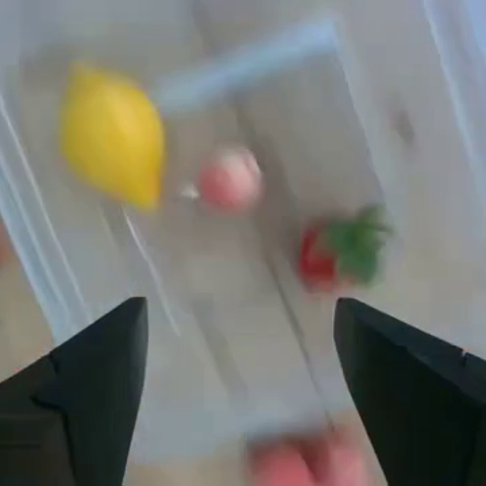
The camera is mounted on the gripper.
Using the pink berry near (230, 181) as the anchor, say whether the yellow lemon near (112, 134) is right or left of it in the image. left
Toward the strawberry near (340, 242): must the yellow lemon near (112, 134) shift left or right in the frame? right
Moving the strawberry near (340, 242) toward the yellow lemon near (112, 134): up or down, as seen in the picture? up
